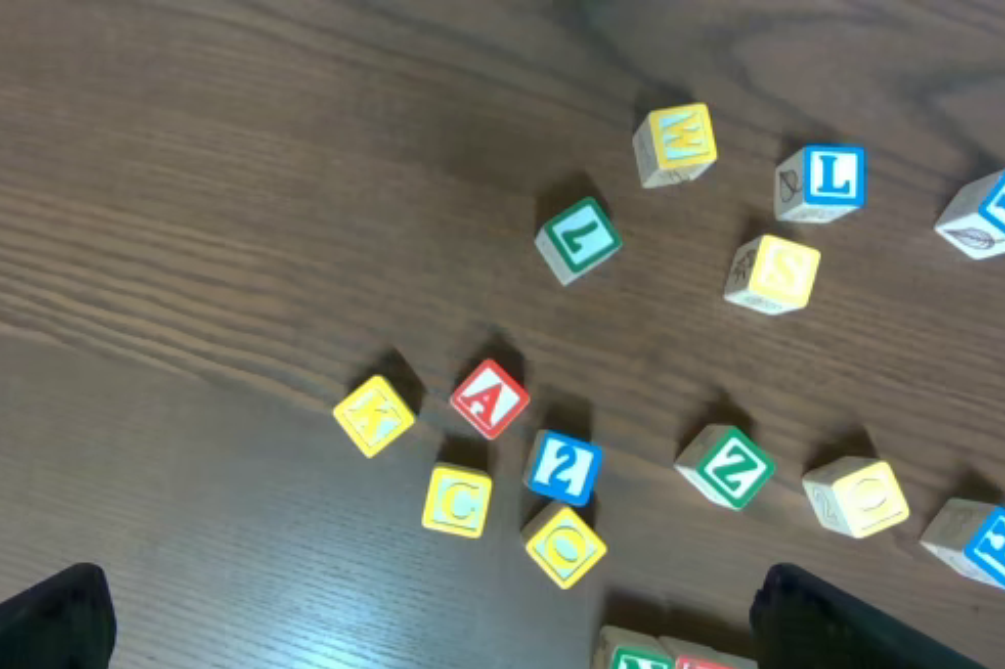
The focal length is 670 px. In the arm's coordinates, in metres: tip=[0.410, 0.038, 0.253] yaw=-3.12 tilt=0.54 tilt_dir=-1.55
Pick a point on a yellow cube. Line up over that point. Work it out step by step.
Yellow cube: pixel (373, 416)
Where the gripper would land: (426, 474)
Offset right in the picture ≈ -0.025 m
Offset up in the picture ≈ 0.031 m
Picture right, in the arm's axes = (cos(yaw), sin(yaw)) = (cos(-3.12), sin(-3.12)) = (-1.000, -0.022)
Picture up, in the arm's axes = (-sin(yaw), cos(yaw)) = (0.022, -1.000)
Move = offset right × picture right + offset up × picture up = -0.025 × (-1.000, -0.022) + 0.031 × (0.022, -1.000) = (0.026, -0.030) m
Goal = tip + move = (0.410, 0.038) + (0.026, -0.030) = (0.436, 0.008) m
Length of the move = √(0.026² + (-0.030)²) = 0.040 m
Lined up already (within 0.02 m)? 0.040 ≥ 0.02, so no
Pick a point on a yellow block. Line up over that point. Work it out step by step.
Yellow block: pixel (455, 510)
Where the gripper would land: (426, 474)
Offset right in the picture ≈ 0.015 m
Offset up in the picture ≈ -0.015 m
Picture right, in the arm's axes = (cos(yaw), sin(yaw)) = (cos(-3.12), sin(-3.12)) = (-1.000, -0.022)
Picture up, in the arm's axes = (-sin(yaw), cos(yaw)) = (0.022, -1.000)
Move = offset right × picture right + offset up × picture up = 0.015 × (-1.000, -0.022) + (-0.015) × (0.022, -1.000) = (-0.015, 0.015) m
Goal = tip + move = (0.410, 0.038) + (-0.015, 0.015) = (0.395, 0.053) m
Length of the move = √((-0.015)² + 0.015²) = 0.021 m
Lined up already (within 0.02 m)? 0.021 ≥ 0.02, so no
